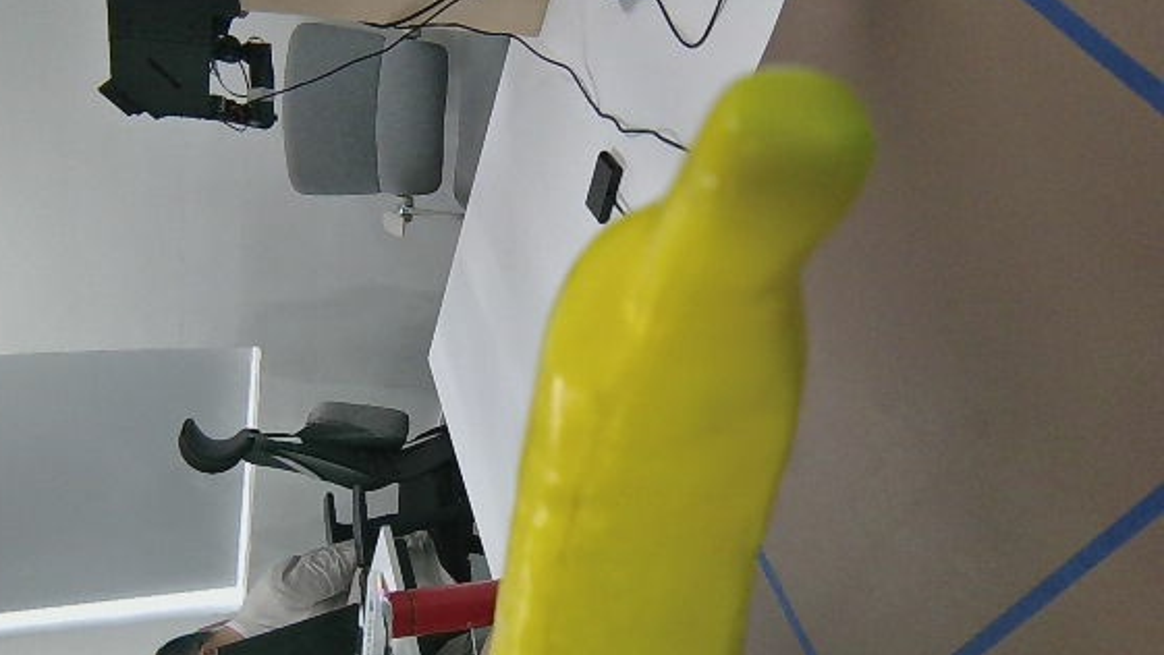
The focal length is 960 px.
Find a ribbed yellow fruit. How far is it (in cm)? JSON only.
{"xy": [673, 359], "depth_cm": 12.1}
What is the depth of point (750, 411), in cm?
12.6
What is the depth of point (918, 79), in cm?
55.0
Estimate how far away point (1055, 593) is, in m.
0.484
